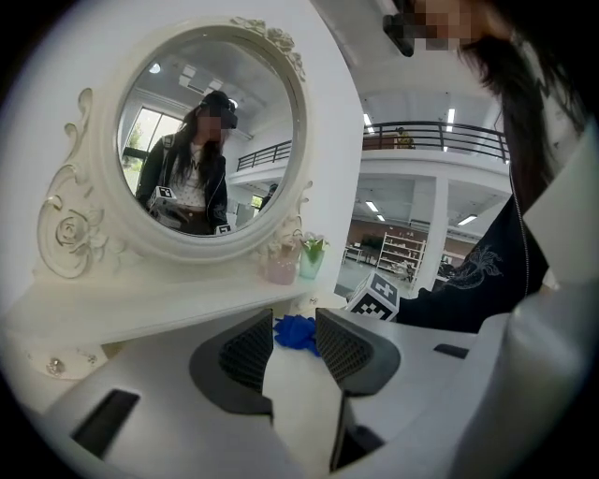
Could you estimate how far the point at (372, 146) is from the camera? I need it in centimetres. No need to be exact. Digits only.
260
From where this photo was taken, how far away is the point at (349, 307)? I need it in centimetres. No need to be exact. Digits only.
21
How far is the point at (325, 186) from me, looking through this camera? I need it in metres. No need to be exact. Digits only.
0.57
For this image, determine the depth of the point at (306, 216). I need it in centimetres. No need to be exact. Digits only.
50
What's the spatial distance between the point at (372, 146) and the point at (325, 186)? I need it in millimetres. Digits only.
3176
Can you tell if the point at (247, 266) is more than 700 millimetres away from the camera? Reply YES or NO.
NO
